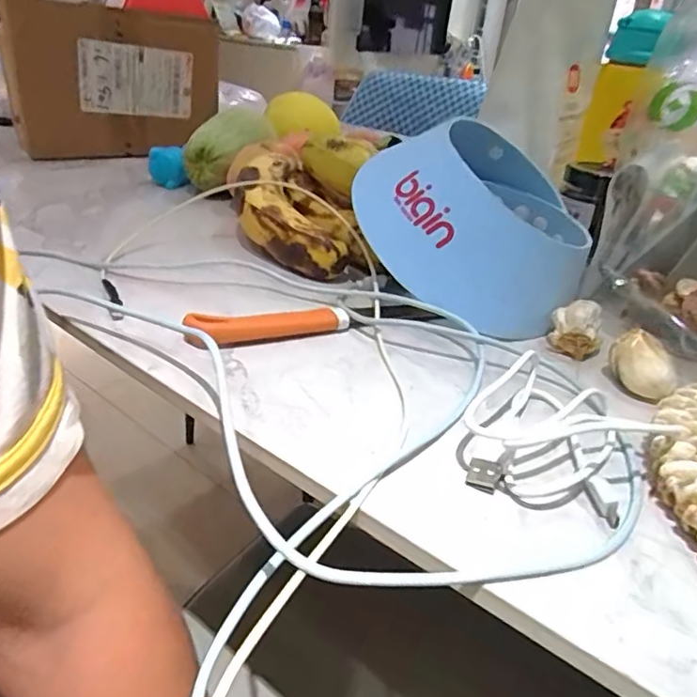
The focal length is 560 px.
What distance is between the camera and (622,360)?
31.7 cm

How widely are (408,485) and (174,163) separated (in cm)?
46.6

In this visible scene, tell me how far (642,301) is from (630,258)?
0.076m

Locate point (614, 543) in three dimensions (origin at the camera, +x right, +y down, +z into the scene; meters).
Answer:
(0.102, 0.075, 0.219)

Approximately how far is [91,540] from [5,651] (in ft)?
0.166

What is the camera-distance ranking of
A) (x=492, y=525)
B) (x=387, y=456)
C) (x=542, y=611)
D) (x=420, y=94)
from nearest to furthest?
(x=542, y=611) → (x=492, y=525) → (x=387, y=456) → (x=420, y=94)

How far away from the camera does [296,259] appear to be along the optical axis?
407mm

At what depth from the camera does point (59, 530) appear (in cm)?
20.0

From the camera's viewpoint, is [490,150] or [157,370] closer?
[157,370]

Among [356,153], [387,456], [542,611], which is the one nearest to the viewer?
[542,611]

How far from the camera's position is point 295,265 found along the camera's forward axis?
0.412 m

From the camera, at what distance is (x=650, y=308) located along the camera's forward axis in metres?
0.362

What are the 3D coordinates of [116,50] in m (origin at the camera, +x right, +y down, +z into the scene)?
(-0.262, -0.338, 0.624)

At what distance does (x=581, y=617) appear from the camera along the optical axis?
0.190m

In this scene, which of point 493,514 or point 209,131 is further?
point 209,131

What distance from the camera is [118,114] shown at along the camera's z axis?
66.9 cm

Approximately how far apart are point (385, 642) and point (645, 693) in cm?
33.9

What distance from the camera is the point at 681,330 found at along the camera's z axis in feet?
1.141

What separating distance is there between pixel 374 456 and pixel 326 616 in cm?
30.3

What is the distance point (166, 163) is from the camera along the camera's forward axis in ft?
1.898

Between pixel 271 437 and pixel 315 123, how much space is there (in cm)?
47.1

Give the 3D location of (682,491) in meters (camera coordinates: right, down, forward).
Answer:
(0.133, 0.057, 0.227)

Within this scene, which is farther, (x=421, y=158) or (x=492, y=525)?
(x=421, y=158)
